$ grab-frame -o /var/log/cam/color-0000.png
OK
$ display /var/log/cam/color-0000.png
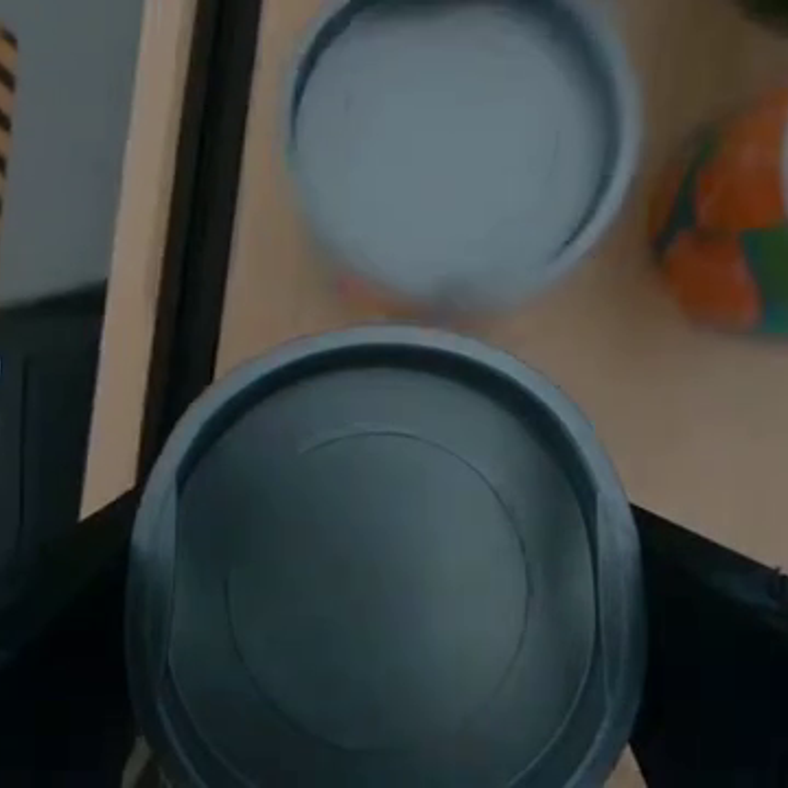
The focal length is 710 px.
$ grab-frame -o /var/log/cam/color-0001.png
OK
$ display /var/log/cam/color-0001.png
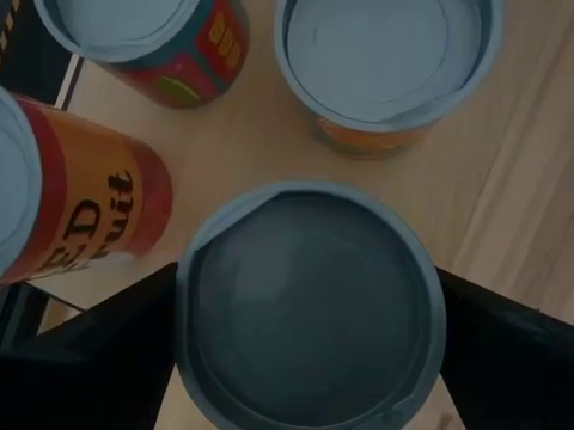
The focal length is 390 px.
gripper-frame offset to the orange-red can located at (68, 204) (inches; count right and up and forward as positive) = [-2.7, +0.9, +0.3]
